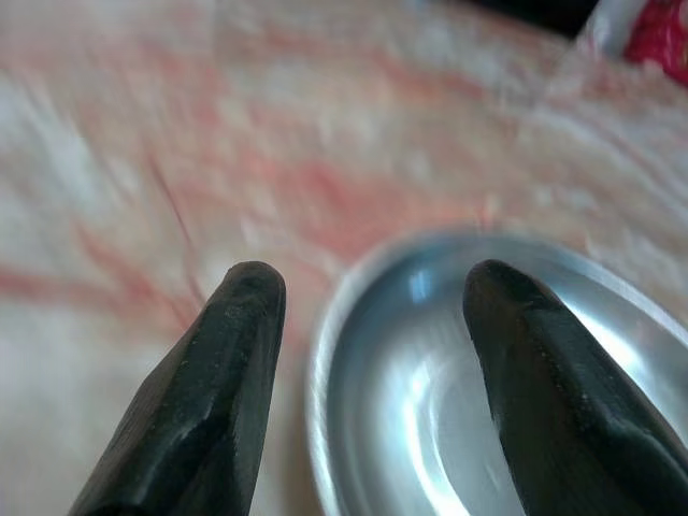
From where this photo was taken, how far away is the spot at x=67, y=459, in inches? 5.3 inches.
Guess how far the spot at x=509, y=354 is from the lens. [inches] 3.1 inches.
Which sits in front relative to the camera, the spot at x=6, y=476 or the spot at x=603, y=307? The spot at x=6, y=476.
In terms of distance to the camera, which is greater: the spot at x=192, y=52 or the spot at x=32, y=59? The spot at x=192, y=52.
